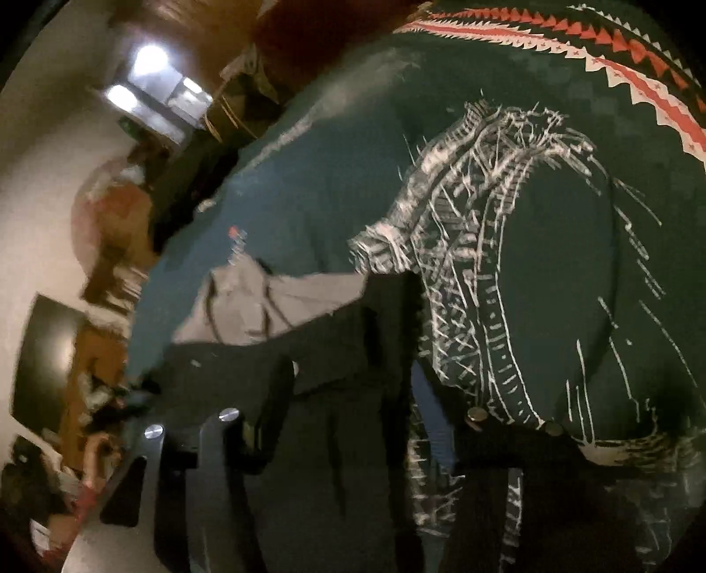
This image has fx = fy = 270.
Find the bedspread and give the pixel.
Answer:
(x=552, y=265)
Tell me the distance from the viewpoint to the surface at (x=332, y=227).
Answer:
Approx. 287 mm
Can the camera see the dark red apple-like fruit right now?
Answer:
No
